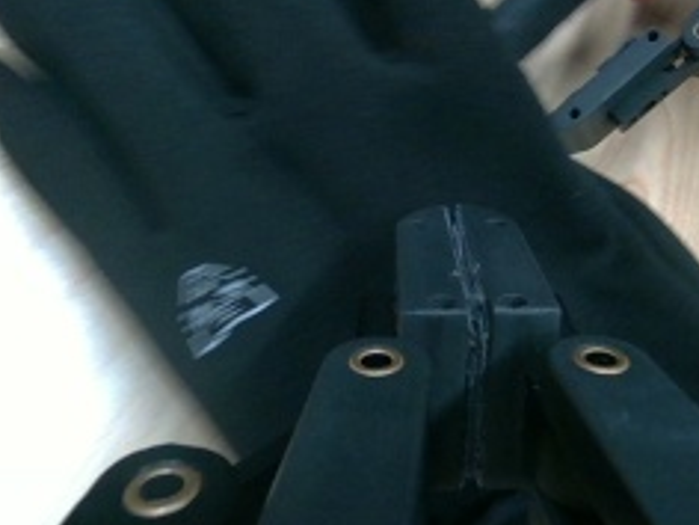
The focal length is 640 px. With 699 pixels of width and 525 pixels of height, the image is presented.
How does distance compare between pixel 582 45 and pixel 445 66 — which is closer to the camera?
pixel 445 66

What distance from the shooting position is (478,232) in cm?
10.7

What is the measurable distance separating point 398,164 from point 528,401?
0.296 ft

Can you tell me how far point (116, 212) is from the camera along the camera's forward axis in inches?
5.81

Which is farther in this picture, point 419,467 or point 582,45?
point 582,45

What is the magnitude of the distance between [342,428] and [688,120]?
206 millimetres

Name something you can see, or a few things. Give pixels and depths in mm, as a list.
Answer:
- glove (268,137): 164 mm

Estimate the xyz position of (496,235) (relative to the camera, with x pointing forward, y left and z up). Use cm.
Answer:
(10.5, -2.5, 0.4)

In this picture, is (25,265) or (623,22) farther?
(623,22)

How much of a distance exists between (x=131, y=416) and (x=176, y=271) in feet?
0.10

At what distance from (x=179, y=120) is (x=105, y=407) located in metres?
0.07

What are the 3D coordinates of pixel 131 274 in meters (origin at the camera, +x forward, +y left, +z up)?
(0.138, 0.045, -0.002)

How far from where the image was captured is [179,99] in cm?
16.0

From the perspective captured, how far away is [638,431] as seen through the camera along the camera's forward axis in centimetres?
6.1

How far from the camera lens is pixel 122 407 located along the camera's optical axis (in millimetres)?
134

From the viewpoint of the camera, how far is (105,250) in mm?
142

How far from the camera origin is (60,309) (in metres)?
0.14

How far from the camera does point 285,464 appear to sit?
2.42 inches
